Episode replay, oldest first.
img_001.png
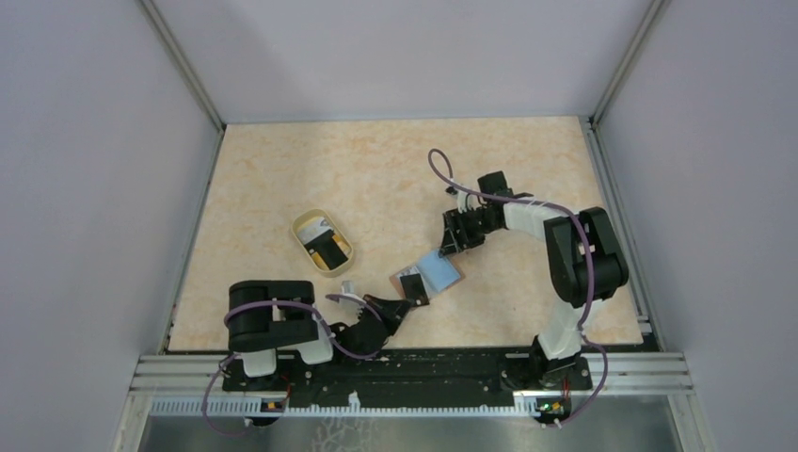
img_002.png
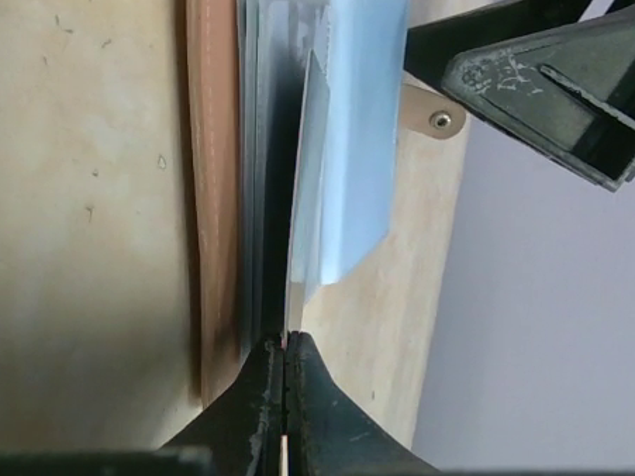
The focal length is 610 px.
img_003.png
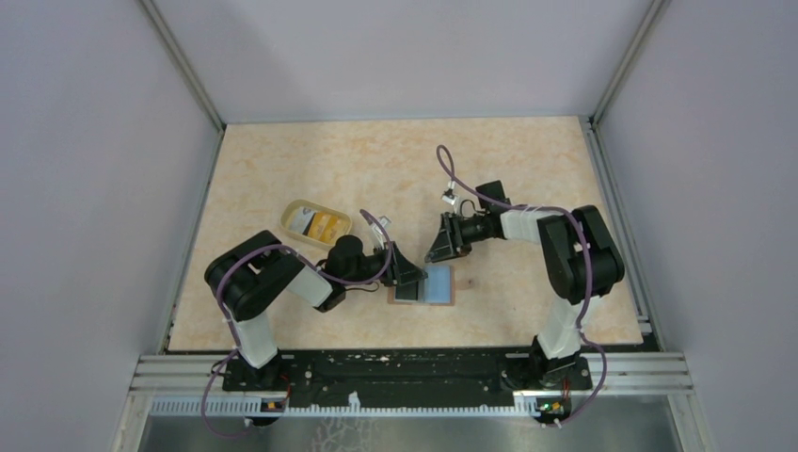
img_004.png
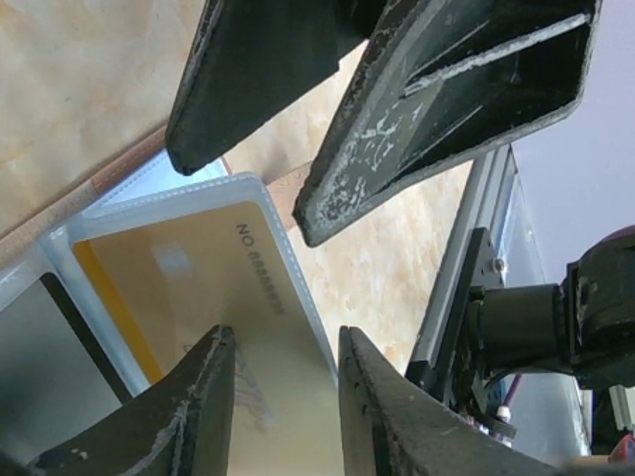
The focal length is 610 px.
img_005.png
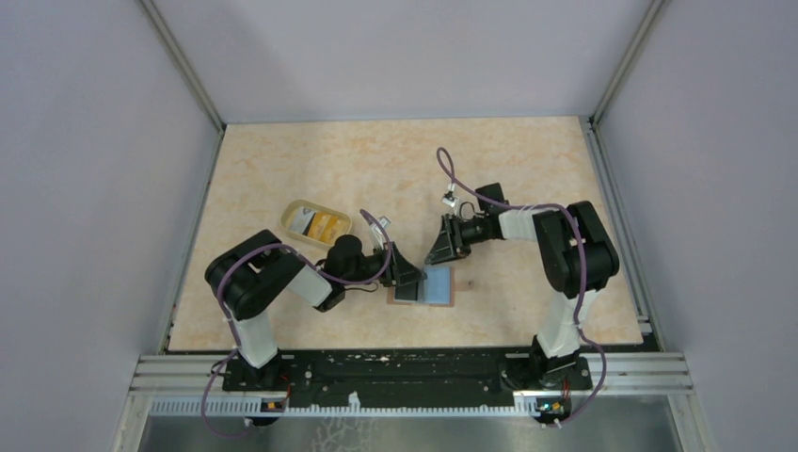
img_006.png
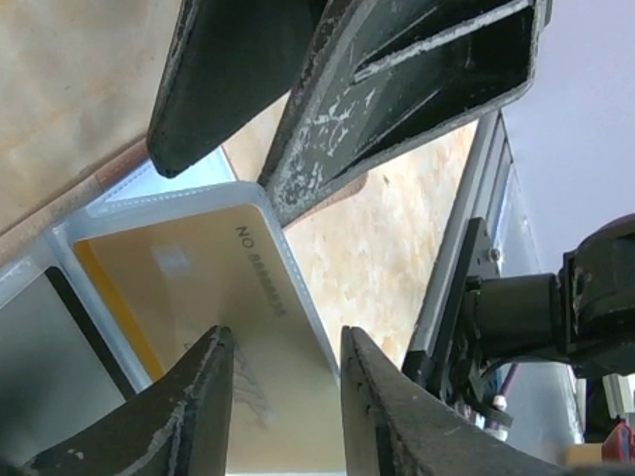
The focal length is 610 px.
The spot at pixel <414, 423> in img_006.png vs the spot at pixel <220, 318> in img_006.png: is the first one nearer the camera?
Yes
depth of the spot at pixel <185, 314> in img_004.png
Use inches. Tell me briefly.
It's about 5.9 inches away.
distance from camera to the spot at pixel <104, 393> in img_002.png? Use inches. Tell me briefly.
About 4.4 inches.
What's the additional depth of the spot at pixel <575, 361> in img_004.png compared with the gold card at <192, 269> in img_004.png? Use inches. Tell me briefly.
By about 9.9 inches.
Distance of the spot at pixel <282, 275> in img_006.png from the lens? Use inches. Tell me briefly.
Depth: 5.3 inches.
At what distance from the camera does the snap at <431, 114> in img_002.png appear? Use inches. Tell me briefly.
It's roughly 11.6 inches from the lens.
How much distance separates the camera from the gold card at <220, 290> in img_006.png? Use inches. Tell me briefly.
It's about 5.6 inches away.
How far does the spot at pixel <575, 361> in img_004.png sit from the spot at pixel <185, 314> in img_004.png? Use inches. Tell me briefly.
Estimated: 12.6 inches.
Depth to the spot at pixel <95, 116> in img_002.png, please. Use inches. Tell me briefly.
Depth: 3.9 inches.
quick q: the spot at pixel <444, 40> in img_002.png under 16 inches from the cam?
Yes
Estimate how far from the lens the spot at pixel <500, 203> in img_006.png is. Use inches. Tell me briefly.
Around 24.5 inches.
